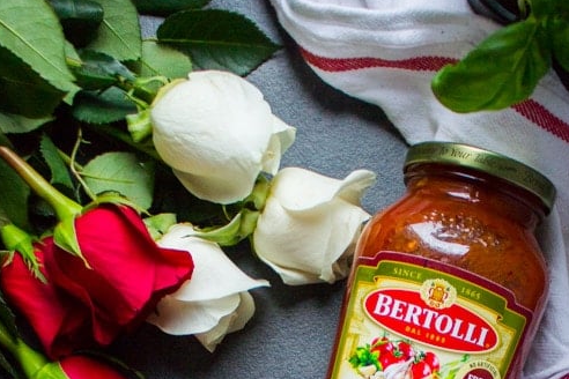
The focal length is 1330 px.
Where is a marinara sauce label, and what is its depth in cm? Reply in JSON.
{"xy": [421, 357], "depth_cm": 52.8}
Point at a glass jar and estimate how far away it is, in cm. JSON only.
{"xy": [423, 364], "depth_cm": 52.9}
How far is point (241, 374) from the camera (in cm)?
60.1
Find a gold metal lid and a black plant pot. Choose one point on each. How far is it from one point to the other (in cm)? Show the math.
Gold metal lid: pixel (485, 165), depth ≈ 52.3 cm
Black plant pot: pixel (505, 6), depth ≈ 55.6 cm
Offset in the image plane ≈ 7.2 cm
Depth offset = 55.6 - 52.3 = 3.3 cm
Distance = √(offset in the image plane² + depth offset²) = √(7.2² + 3.3²) = 7.9 cm
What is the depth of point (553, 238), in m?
0.58
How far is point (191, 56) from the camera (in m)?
0.58
